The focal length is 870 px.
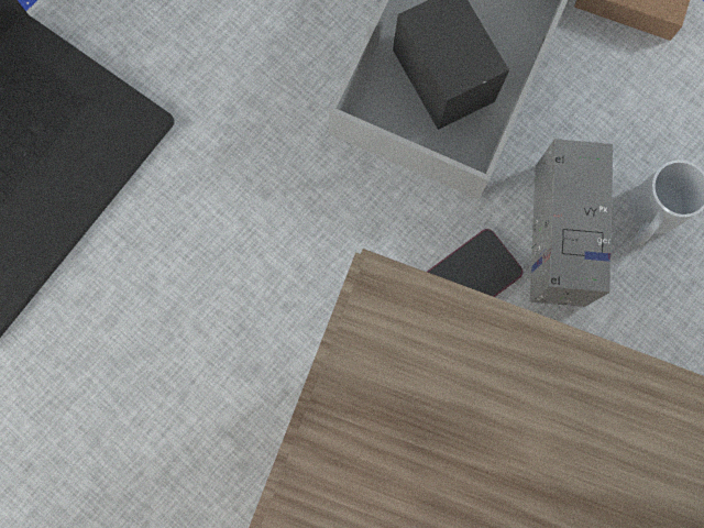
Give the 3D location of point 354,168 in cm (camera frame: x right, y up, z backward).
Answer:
(0.3, 11.6, -106.4)

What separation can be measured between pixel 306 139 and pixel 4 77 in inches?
14.62

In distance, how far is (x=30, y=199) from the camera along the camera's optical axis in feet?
3.394

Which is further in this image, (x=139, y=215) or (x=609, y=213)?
(x=139, y=215)

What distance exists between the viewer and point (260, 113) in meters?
1.076

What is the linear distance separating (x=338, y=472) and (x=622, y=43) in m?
0.848

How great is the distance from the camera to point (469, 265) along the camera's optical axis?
1033mm

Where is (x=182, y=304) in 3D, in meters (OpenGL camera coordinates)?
(-0.199, -0.047, -1.024)

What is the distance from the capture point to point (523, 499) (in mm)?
438

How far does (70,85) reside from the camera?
1064 mm

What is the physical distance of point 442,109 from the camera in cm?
101.5

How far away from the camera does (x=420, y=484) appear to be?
438 mm

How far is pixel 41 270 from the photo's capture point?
101.7 cm

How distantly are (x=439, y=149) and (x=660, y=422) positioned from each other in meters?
0.662

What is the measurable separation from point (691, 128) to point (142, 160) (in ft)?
2.230
